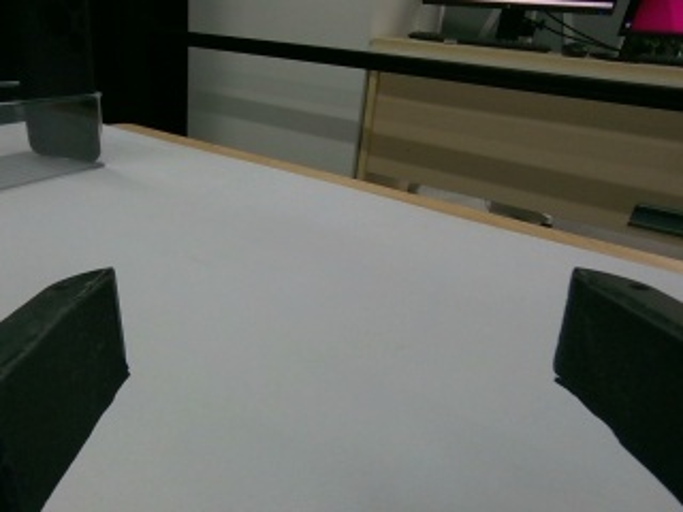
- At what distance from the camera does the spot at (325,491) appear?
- 16.8 centimetres
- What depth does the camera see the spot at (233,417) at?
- 19.3 centimetres
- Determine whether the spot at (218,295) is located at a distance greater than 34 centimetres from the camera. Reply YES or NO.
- NO
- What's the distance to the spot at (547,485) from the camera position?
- 18.5 centimetres
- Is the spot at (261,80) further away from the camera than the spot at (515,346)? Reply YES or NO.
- YES
